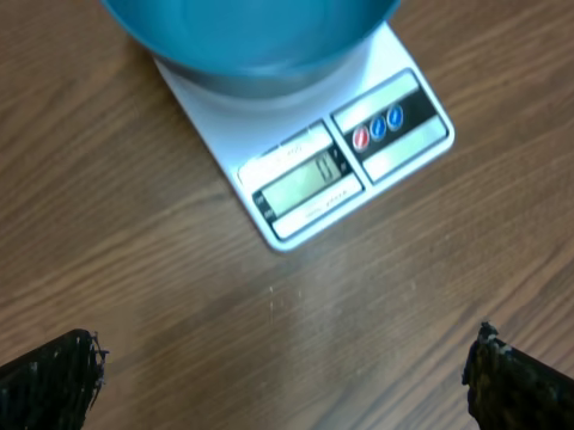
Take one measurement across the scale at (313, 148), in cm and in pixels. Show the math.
True span: about 15.1 cm
Edge pixels: (218, 160), (403, 45)
Span in the image = sqrt((403 - 218)^2 + (160 - 45)^2) = 218 px
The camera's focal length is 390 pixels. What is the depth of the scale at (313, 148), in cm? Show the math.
Depth = focal length * true span / span in the image = 390 * 15.1 / 218 = 27.0 cm
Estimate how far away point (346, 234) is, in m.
0.270
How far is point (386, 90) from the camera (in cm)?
26.4
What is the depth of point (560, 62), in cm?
29.8
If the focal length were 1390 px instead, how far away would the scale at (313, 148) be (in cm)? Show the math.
Depth = focal length * true span / span in the image = 1390 * 15.1 / 218 = 96.3 cm
